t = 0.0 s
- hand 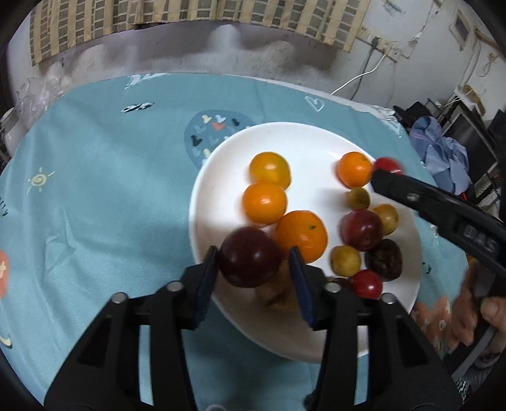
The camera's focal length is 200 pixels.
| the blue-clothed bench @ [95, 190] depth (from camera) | 0.152 m |
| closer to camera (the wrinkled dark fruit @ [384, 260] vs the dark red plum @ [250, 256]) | the dark red plum |
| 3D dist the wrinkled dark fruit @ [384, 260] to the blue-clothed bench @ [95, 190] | 0.296 m |
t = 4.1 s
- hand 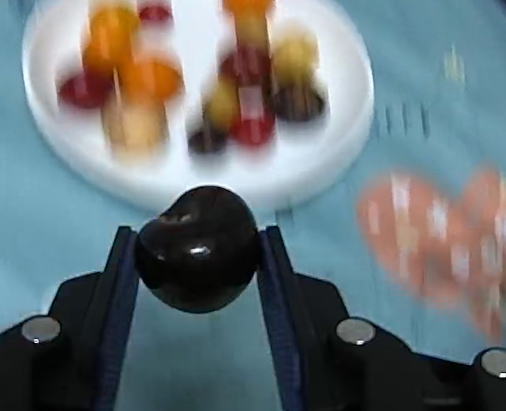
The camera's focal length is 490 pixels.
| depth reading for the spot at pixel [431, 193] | 0.346 m |
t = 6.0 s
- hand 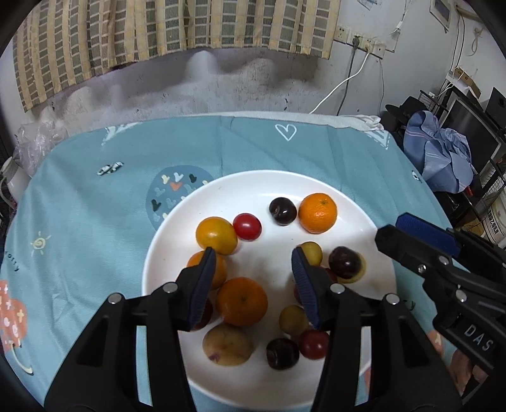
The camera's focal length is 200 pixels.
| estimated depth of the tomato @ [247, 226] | 0.194 m |
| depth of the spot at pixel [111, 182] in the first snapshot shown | 0.161 m |
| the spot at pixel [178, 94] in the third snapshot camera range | 0.715 m |
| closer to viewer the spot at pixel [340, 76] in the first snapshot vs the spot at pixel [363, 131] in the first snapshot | the spot at pixel [363, 131] in the first snapshot |
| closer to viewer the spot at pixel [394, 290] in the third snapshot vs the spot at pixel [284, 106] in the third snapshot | the spot at pixel [394, 290] in the third snapshot |
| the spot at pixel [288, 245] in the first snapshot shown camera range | 0.139 m |
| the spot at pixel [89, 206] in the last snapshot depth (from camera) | 0.208 m |
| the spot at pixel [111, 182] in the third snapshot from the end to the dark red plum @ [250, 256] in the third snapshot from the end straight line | 0.164 m |
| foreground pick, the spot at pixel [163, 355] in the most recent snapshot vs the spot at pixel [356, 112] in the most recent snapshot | the spot at pixel [163, 355] in the most recent snapshot |
